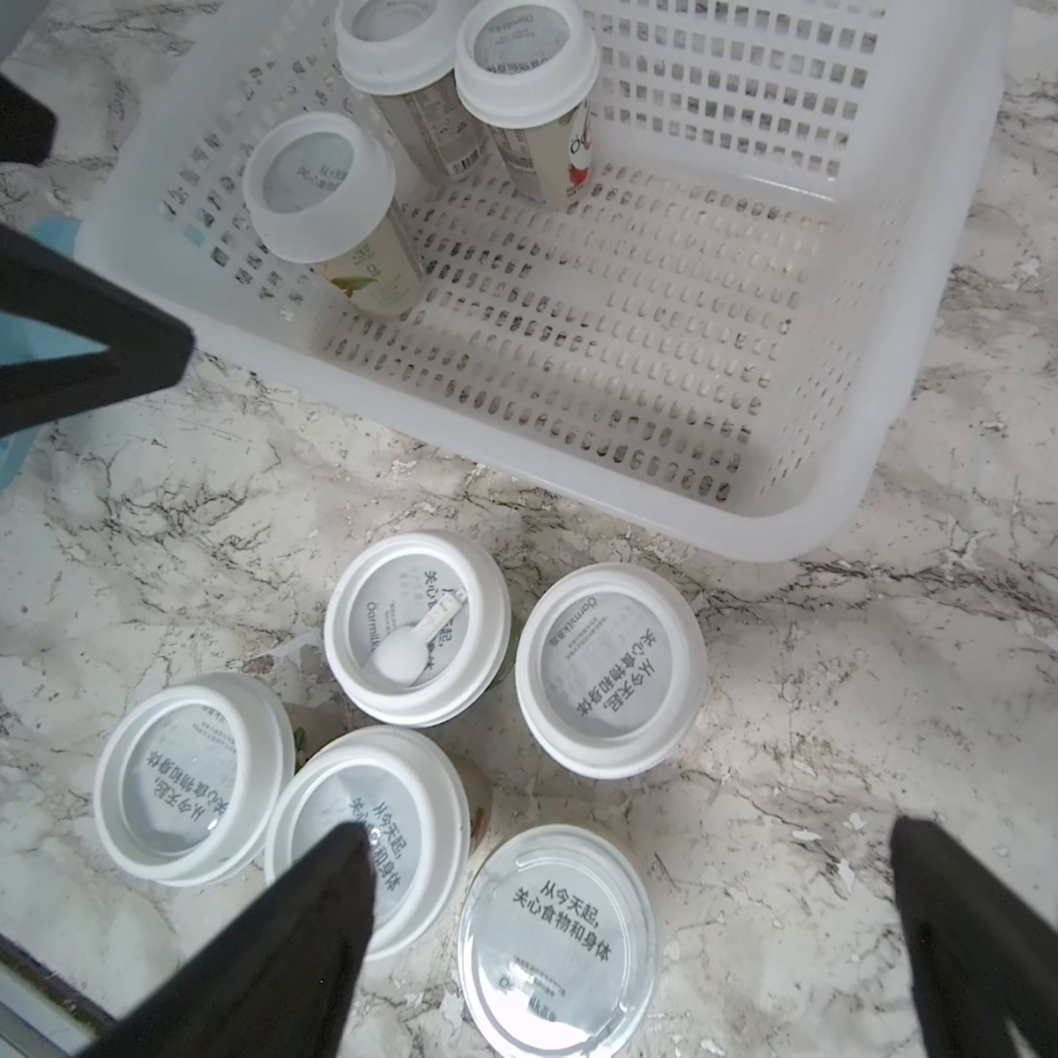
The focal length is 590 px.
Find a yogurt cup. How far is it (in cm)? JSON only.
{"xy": [528, 56], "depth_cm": 29.2}
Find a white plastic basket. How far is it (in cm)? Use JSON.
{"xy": [663, 346], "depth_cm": 33.0}
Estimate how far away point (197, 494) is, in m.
0.340
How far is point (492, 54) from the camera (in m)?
0.291
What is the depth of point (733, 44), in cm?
30.3
